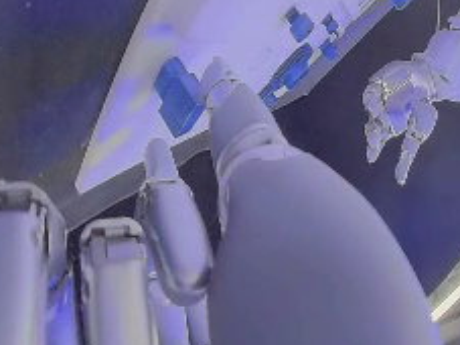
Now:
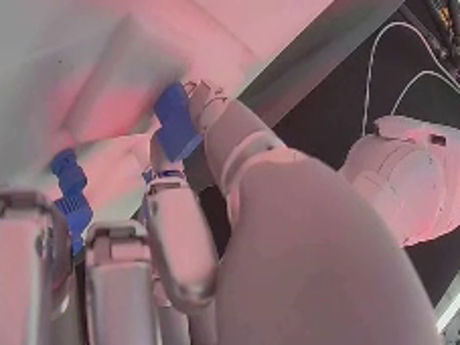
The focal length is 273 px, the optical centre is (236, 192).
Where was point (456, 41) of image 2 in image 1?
out of view
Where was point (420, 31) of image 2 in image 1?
out of view
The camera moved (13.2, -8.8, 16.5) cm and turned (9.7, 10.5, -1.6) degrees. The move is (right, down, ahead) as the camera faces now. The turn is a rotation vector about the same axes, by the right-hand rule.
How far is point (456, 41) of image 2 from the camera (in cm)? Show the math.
Match in image 1: out of view, so can't triangulate
Depth ≈ 50.2 cm
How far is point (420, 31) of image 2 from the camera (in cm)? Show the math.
Match in image 1: out of view, so can't triangulate
Depth ≈ 54.8 cm
